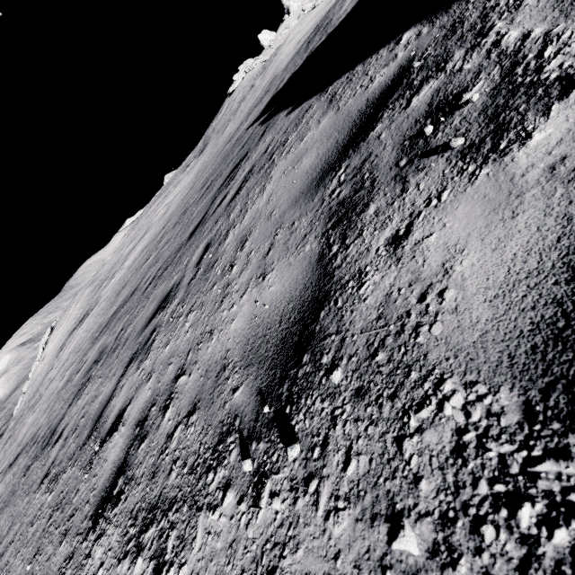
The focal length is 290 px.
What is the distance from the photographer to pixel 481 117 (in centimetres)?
122

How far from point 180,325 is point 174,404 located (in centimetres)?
116

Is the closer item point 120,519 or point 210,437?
point 210,437

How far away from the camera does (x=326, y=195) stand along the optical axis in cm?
199

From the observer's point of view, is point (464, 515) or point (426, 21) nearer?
point (464, 515)

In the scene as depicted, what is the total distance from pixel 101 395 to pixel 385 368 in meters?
5.31

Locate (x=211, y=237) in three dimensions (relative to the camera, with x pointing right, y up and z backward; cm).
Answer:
(-113, 75, -430)

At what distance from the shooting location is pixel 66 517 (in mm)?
2916

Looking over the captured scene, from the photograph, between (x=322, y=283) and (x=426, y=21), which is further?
(x=426, y=21)

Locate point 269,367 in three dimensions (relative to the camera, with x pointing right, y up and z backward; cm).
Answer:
(-10, -41, -150)

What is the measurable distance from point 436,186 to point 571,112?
1.41ft

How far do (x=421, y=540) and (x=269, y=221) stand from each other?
236 centimetres

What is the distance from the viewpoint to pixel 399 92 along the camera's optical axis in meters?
1.91

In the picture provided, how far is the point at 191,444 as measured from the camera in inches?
67.5

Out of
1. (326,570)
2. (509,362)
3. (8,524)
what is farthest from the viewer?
(8,524)

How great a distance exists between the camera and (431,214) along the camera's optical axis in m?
1.16

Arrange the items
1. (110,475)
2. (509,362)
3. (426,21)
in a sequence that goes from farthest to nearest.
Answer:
(110,475) → (426,21) → (509,362)

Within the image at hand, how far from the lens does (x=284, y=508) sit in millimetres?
1003

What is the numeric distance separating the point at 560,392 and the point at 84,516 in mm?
3540

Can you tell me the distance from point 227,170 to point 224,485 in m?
8.59

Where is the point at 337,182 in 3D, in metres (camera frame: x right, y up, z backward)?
(0.34, 0.71, -1.96)

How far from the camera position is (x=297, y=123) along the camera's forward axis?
396 centimetres

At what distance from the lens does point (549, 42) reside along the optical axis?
3.71 feet
